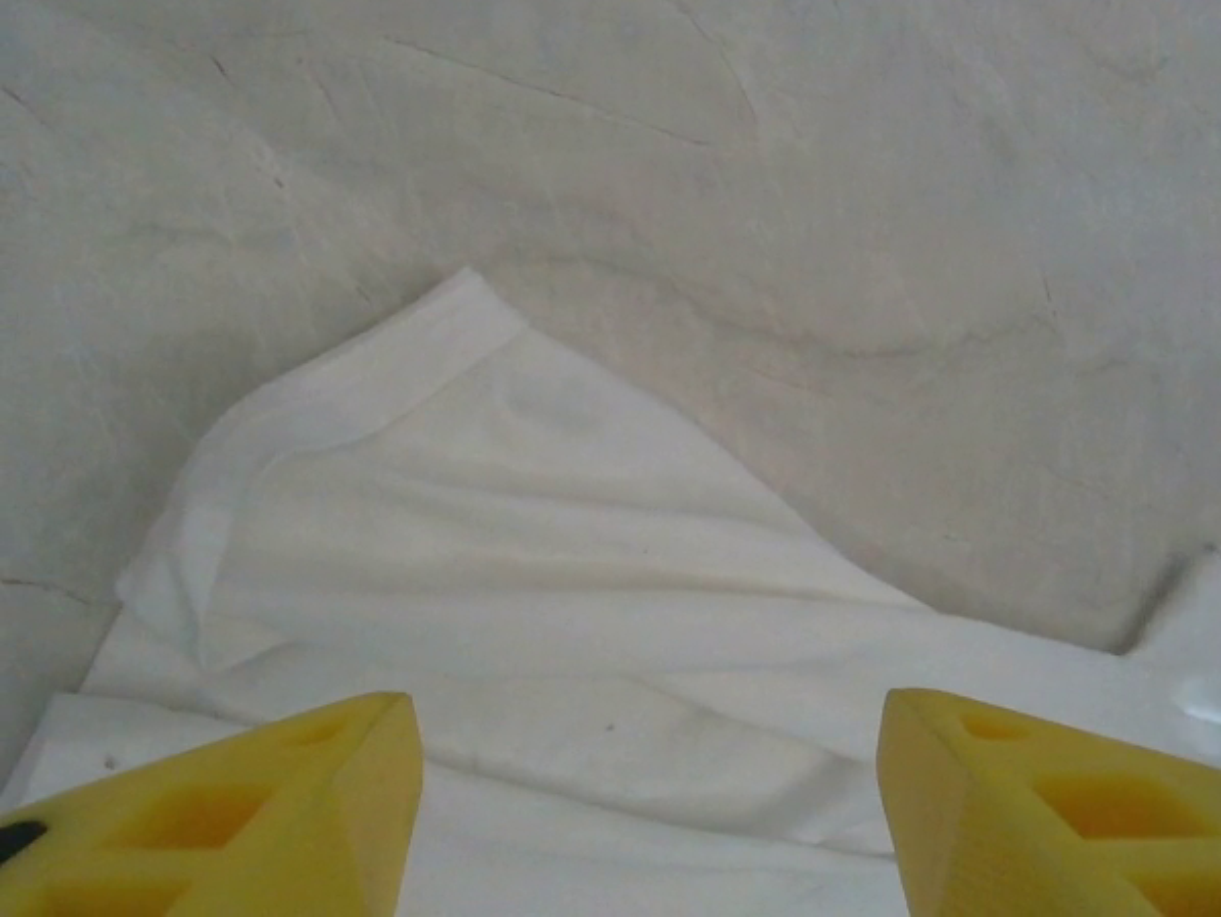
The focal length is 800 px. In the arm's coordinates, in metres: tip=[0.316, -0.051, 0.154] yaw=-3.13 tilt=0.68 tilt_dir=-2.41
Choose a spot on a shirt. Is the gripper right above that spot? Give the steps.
Shirt: pixel (511, 529)
Where the gripper would land: (376, 555)
Offset right in the image ≈ 0.036 m
Offset up in the image ≈ 0.004 m
Image right, in the arm's axes = (cos(yaw), sin(yaw)) = (cos(-3.13), sin(-3.13)) = (-1.000, -0.012)
Image up, in the arm's axes = (-sin(yaw), cos(yaw)) = (0.012, -1.000)
Move = offset right × image right + offset up × image up = 0.036 × (-1.000, -0.012) + 0.004 × (0.012, -1.000) = (-0.036, -0.004) m
Goal = tip + move = (0.316, -0.051) + (-0.036, -0.004) = (0.280, -0.055) m
Distance to move = √((-0.036)² + (-0.004)²) = 0.036 m
Lined up (within 0.02 m)? 0.036 ≥ 0.02, so no
